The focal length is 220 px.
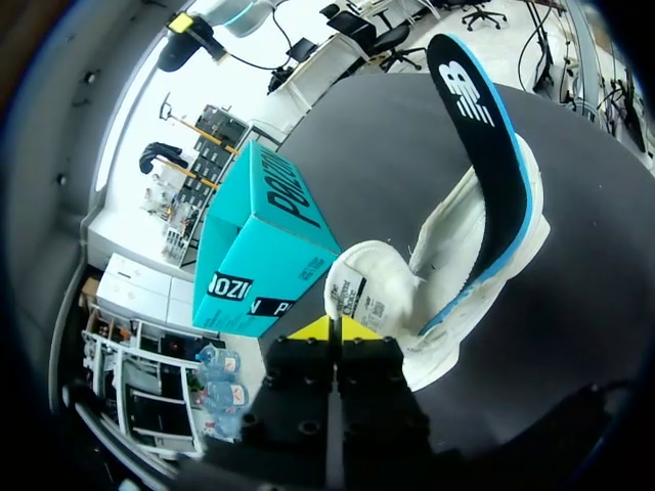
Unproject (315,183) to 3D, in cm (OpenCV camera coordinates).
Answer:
(-3.7, -13.1, 48.1)

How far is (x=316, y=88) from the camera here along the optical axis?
2520 millimetres

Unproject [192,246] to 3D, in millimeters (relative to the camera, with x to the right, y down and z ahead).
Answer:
(-2200, 82, 2906)

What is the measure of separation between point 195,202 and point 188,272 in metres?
1.159

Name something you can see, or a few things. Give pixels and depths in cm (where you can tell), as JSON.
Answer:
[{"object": "shoe", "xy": [446, 256], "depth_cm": 19.8}, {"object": "insole", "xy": [485, 143]}, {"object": "shoebox", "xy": [262, 246], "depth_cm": 27.2}, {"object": "white tongue", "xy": [363, 291]}]

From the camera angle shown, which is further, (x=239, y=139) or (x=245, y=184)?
(x=239, y=139)

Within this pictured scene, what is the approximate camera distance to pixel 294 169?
0.554m

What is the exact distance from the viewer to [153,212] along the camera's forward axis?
2.488 meters

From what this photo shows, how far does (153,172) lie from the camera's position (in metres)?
2.156

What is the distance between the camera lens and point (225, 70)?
1.811 metres

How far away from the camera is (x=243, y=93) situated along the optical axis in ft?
6.941

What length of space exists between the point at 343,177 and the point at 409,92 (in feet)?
0.827

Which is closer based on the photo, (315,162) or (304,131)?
(315,162)

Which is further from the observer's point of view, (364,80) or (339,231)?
(364,80)

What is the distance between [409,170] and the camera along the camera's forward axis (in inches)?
11.89

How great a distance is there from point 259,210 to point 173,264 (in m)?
3.370

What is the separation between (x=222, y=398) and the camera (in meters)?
1.435

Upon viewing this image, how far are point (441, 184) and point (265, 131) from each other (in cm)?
290.3
